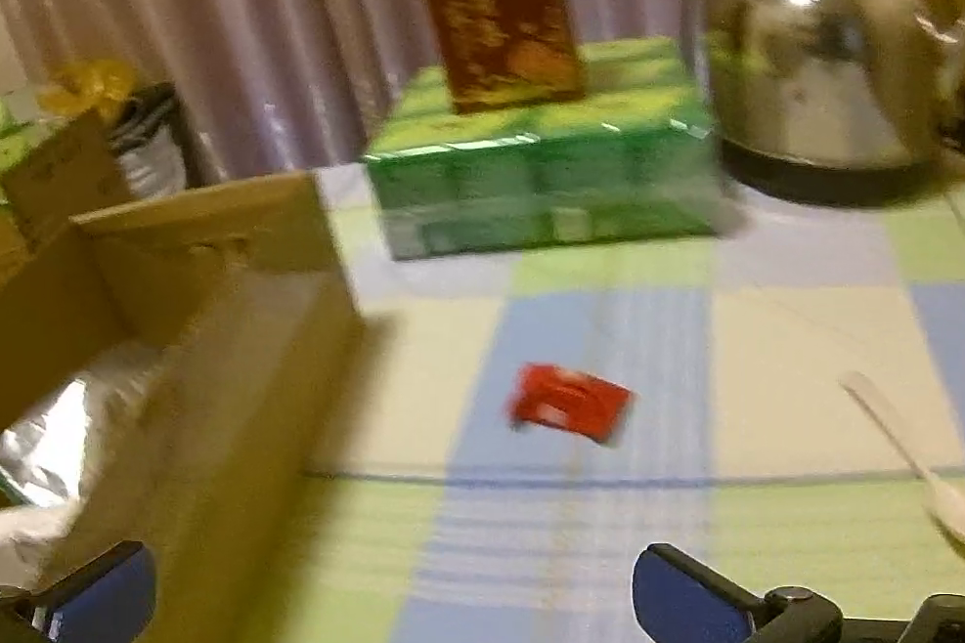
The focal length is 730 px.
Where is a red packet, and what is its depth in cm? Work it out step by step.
Location: (568, 405)
Endpoints: (514, 391), (626, 415)
Span in pixels = sqrt((626 - 514)**2 + (415 - 391)**2) = 115 px
Real span ~ 6.5 cm
Depth = focal length * real span / span in pixels = 730 * 6.5 / 115 = 41.3 cm
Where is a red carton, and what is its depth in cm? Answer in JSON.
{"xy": [495, 2], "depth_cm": 49.0}
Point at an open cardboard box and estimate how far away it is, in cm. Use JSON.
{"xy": [241, 403], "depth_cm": 36.1}
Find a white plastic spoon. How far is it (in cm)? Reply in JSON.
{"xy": [930, 471], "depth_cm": 30.0}
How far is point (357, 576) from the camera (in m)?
0.359
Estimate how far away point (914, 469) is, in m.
0.304
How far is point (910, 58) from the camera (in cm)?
42.3
